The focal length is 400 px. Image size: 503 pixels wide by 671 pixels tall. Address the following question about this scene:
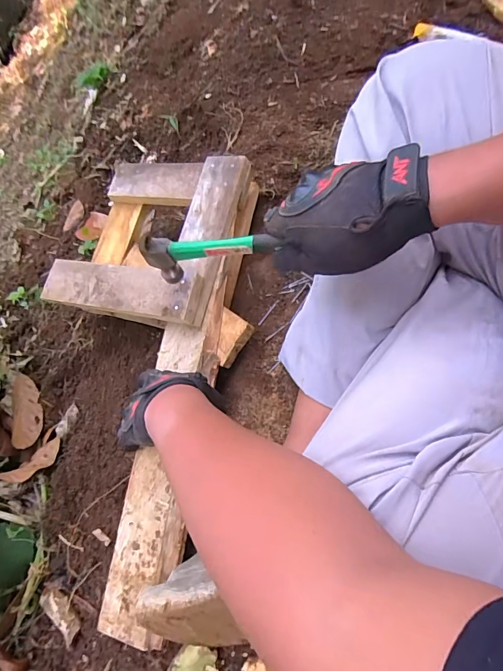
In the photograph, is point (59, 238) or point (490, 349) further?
point (59, 238)

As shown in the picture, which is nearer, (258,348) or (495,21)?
(258,348)

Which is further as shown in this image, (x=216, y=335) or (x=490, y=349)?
(x=216, y=335)

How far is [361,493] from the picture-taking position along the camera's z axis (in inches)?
10.70

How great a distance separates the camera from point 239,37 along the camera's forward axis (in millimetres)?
757

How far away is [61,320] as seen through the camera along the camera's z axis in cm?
73.6

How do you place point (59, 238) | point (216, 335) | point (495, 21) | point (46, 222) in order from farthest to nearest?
1. point (46, 222)
2. point (59, 238)
3. point (495, 21)
4. point (216, 335)

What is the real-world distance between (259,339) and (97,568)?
366 mm

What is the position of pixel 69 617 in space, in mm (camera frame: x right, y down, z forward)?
(-235, 365, 522)

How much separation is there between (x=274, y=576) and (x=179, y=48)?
1.086m

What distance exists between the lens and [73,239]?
35.74 inches

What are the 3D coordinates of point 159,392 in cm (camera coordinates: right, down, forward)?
(-8.7, 5.4, 38.1)

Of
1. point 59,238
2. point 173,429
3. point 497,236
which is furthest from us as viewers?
point 59,238

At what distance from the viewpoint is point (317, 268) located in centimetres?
34.7

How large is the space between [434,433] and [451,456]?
1.9cm

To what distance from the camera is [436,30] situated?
675 millimetres

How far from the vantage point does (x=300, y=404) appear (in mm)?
495

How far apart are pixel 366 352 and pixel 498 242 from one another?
15.4cm

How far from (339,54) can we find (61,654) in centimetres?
98.7

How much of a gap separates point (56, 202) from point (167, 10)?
1.856ft

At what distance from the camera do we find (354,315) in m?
0.419

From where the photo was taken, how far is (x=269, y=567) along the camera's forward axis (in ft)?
0.645

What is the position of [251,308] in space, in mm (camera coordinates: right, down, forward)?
(0, -38, 569)
